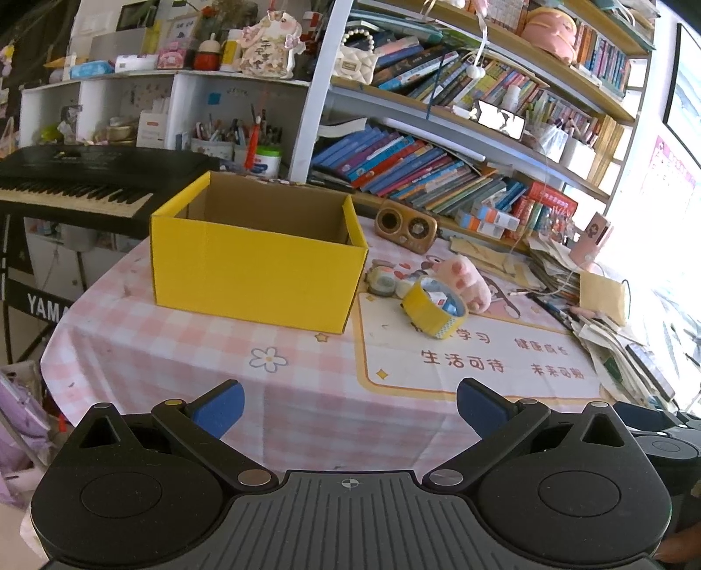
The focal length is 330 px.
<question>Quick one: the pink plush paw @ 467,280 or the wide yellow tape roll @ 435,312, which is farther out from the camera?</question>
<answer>The pink plush paw.</answer>
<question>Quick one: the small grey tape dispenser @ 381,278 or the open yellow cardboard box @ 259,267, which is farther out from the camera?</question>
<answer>The small grey tape dispenser.</answer>
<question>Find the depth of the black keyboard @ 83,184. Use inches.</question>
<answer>About 22.0in.</answer>
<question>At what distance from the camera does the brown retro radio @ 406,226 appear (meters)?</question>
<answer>Somewhere near 0.688m.</answer>
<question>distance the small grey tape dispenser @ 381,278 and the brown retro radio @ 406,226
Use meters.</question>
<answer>Close to 0.245m.</answer>
